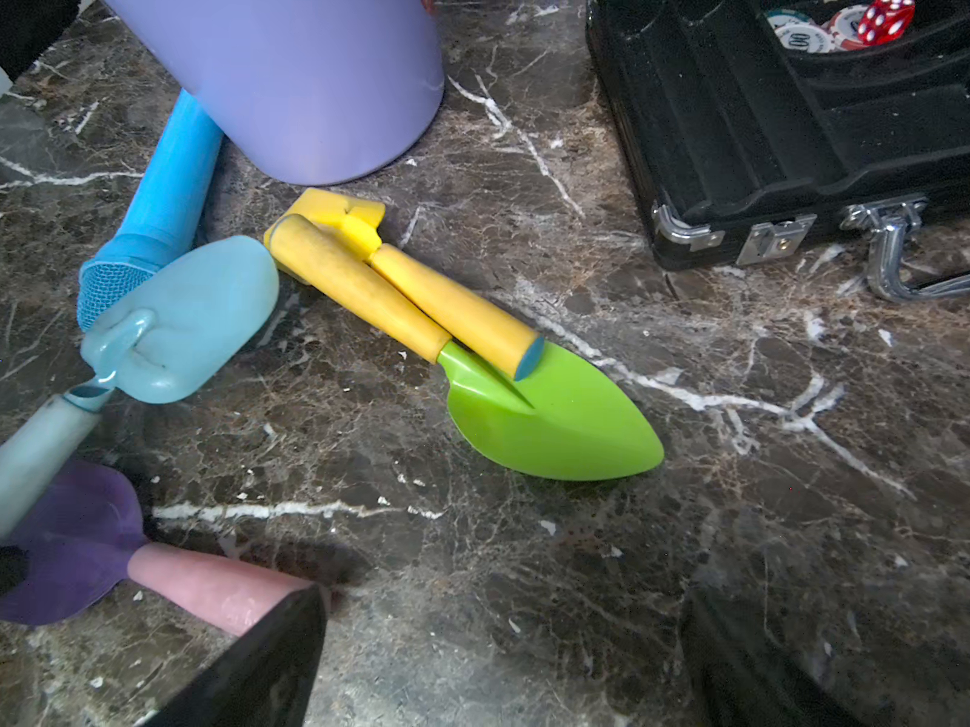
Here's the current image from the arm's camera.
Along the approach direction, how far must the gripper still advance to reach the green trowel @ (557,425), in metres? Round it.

Roughly 0.10 metres.

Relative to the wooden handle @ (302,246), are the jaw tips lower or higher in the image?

In the image, the jaw tips appear lower than the wooden handle @ (302,246).

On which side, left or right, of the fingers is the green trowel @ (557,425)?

From what I can see, right.

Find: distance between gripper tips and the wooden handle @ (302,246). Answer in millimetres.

Estimated at 198 millimetres.

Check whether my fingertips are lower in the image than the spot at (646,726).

No.

